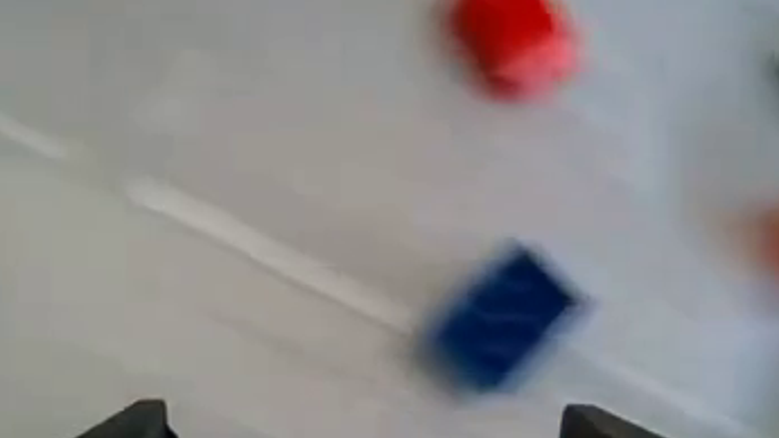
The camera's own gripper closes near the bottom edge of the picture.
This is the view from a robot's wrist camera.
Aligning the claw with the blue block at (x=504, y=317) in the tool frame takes 59 millimetres right and 36 millimetres down.
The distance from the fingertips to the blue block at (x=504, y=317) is 156 millimetres.
